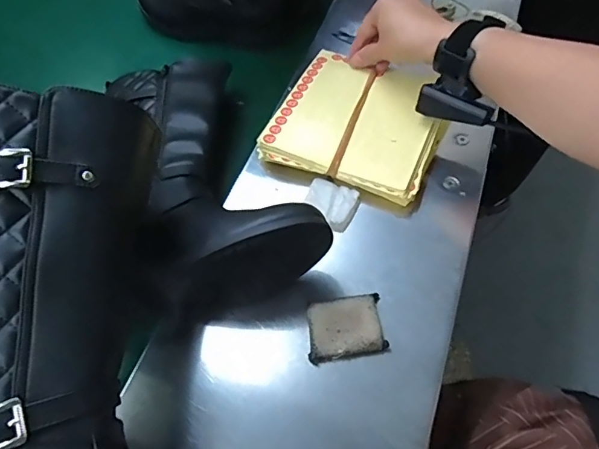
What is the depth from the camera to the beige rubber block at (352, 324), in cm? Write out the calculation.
Edge pixels: (308, 357), (388, 342)
Real size across the line of sight ≈ 6.9 cm
Size in the image = sqrt((388 - 308)^2 + (357 - 342)^2) = 81 px
Focal length ≈ 470 px
Depth = focal length * real size / size in the image = 470 * 6.9 / 81 = 40.0 cm
